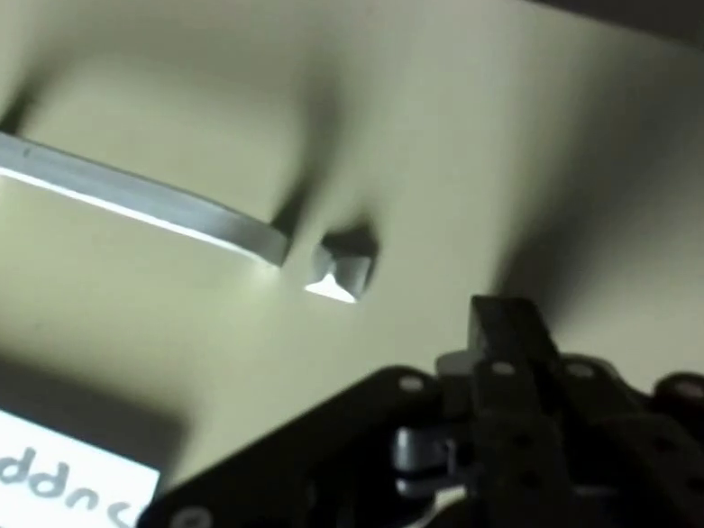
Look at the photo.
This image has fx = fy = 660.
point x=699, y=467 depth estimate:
90 mm
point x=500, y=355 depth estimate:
132 mm
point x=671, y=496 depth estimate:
84 mm
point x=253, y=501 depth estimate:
89 mm
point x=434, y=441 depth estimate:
120 mm
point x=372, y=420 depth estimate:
108 mm
